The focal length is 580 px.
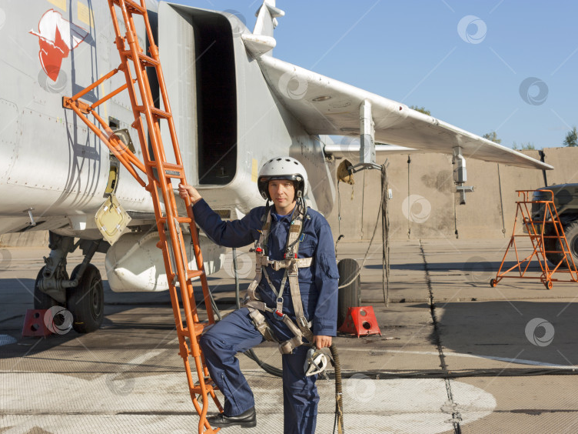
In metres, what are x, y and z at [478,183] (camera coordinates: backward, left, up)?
(-25.49, -8.29, 1.46)

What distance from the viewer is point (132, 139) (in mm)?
5566

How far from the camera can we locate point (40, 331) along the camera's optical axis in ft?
23.9

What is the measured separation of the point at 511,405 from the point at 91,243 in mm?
5334

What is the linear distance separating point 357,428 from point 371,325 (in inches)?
126

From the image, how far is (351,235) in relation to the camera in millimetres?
25993

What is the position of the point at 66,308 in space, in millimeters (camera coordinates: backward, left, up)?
(-7412, 2858, -1180)

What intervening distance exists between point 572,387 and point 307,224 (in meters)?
2.70

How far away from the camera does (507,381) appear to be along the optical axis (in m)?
4.81

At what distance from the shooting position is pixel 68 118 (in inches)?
178

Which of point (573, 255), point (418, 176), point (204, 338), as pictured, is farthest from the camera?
point (418, 176)

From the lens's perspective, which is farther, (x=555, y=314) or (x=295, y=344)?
(x=555, y=314)

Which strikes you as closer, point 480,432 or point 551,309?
point 480,432

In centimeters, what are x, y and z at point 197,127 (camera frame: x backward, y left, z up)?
(-610, 97, 94)

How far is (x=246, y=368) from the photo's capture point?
18.2 ft

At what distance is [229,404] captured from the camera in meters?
3.30

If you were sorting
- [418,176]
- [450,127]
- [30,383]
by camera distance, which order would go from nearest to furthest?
[30,383]
[450,127]
[418,176]

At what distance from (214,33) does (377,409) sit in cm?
434

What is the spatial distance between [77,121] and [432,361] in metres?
3.84

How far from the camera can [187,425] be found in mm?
3995

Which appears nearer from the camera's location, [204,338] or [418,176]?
[204,338]

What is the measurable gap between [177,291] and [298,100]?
5.85 metres

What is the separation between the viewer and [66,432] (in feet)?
12.9
